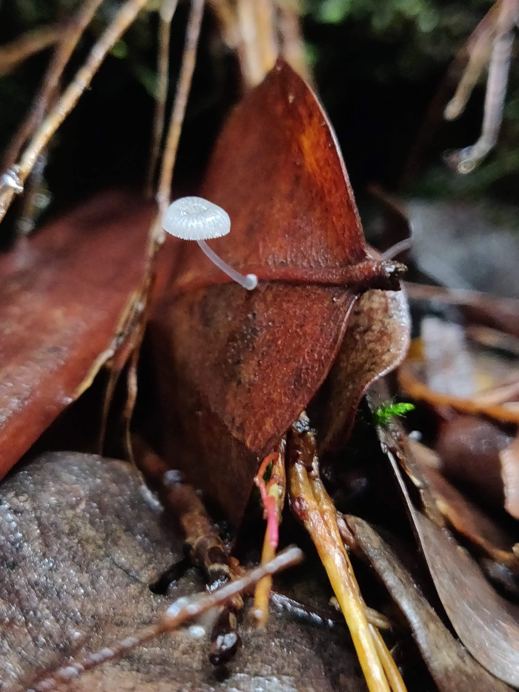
**Question:** please estimate depth for the mushroom stem seen at (228, 269)
Report lengths in mm. Just the number.
**Answer:** 59

**Question:** What's the length of the vector from the yellow plant stem seen at (267, 545) to the mushroom stem seen at (228, 269)? Report lengths in mm. Just the number.
**Answer:** 23

**Question:** Depth of the white mushroom seen at (203, 229) from the viewer? Report lengths in mm. Just the number.
**Answer:** 62

**Question:** Please tell me the depth of the yellow plant stem seen at (267, 545) as seen from the camera. Report lengths in mm. Just the number.
**Answer:** 51

**Question:** How far does pixel (362, 490) sit from the white mushroom seen at (203, 229)? Report lengths in mm. Just the number.
**Answer:** 26

**Question:** what is distance of pixel (319, 193) to the camera
Report lengths in mm. Just the number.
**Answer:** 55

**Question:** How far from the camera would you say pixel (362, 490) is? Report lengths in mm. Just the number.
**Answer:** 58

